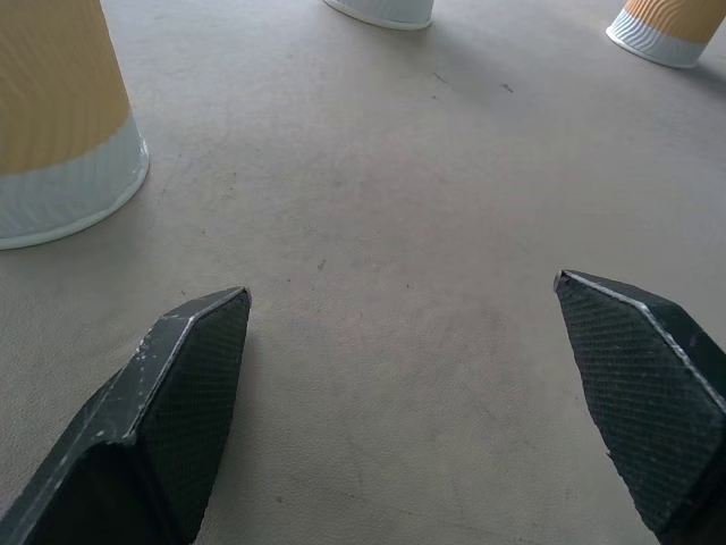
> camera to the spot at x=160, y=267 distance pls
11.0 centimeters.
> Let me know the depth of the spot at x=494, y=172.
17.1 centimeters.
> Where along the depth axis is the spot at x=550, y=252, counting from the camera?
14.6 centimeters.
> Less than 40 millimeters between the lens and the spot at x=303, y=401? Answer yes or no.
No.
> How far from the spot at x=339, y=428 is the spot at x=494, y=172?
11.9 centimeters.
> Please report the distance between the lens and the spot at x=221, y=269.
11.4 centimeters.
